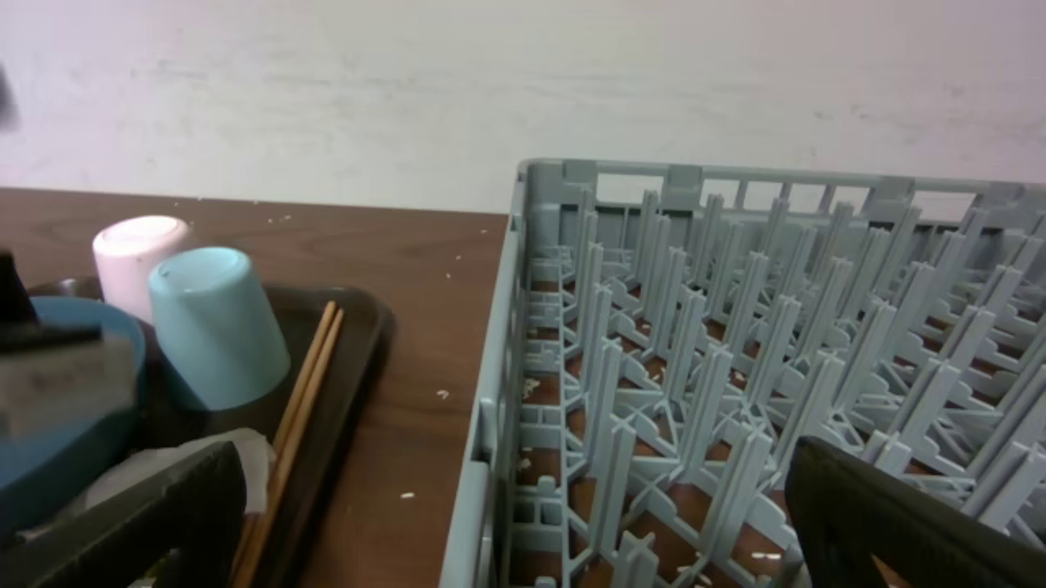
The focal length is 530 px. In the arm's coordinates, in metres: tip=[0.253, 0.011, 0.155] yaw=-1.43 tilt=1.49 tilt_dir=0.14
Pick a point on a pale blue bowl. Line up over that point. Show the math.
Pale blue bowl: at (53, 463)
Going straight down, the gripper lands: below the image
Offset right in the image ≈ -0.205 m
Offset up in the image ≈ 0.099 m
Image right, in the arm's axes = (cos(yaw), sin(yaw)) = (cos(-1.43), sin(-1.43)) = (0.140, -0.990)
Image up, in the arm's axes = (-sin(yaw), cos(yaw)) = (0.990, 0.140)
Move = offset right * image right + offset up * image up = -0.205 * (0.140, -0.990) + 0.099 * (0.990, 0.140) = (0.069, 0.217) m
Target = tip + move = (0.253, 0.011) + (0.069, 0.217) = (0.322, 0.228) m
Length of the move = sqrt(0.069^2 + 0.217^2) = 0.228 m
Lined up already (within 0.02 m)? 0.228 >= 0.02, so no
